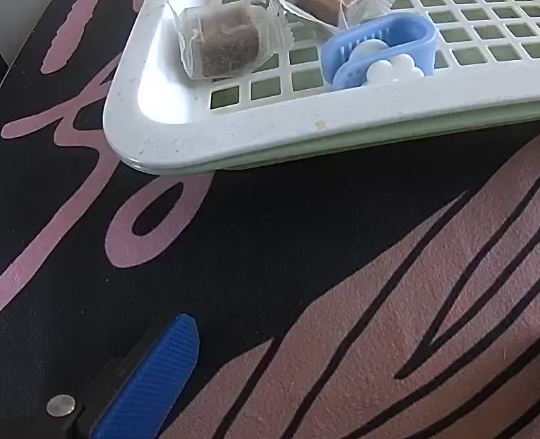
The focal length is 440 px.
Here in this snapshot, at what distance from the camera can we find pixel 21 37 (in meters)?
0.375

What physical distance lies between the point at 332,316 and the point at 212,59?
0.330 ft

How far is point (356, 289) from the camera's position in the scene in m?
0.120

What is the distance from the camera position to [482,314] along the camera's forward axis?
0.106m

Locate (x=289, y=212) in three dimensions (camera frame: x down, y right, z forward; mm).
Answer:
(-2, 6, 138)

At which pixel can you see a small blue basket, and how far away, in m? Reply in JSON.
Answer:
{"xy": [386, 50], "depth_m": 0.123}

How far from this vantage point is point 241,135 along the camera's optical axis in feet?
0.359

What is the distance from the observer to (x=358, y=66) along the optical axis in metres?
0.123

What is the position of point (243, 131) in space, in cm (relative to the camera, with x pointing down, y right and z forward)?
(-2.2, -0.7, 11.0)

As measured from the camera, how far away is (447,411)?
0.313 feet

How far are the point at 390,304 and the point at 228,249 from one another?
0.171 ft

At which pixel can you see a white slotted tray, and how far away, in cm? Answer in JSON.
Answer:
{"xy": [305, 131], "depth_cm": 10.5}

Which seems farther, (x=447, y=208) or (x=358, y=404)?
(x=447, y=208)

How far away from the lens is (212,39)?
0.488 feet

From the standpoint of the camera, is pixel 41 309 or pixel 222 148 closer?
pixel 222 148

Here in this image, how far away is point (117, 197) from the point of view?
15.7 centimetres

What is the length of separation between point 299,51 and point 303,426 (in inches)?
5.28

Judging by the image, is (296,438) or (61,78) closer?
(296,438)

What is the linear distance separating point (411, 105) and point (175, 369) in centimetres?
9.0
